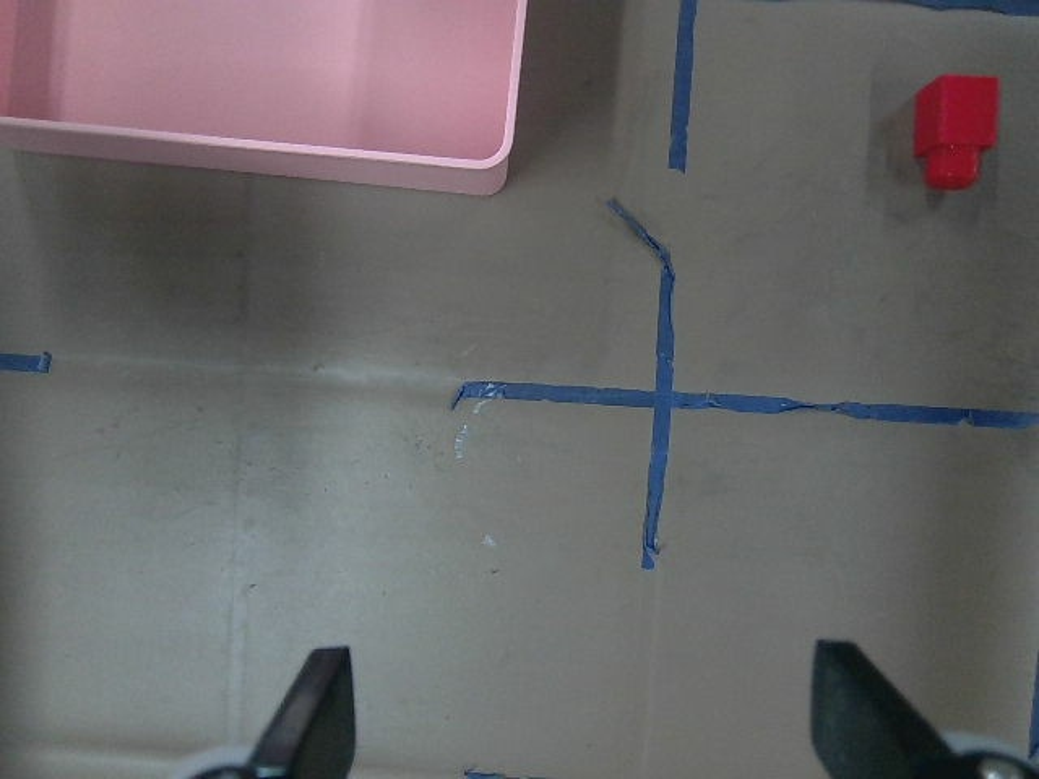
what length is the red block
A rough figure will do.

6 cm

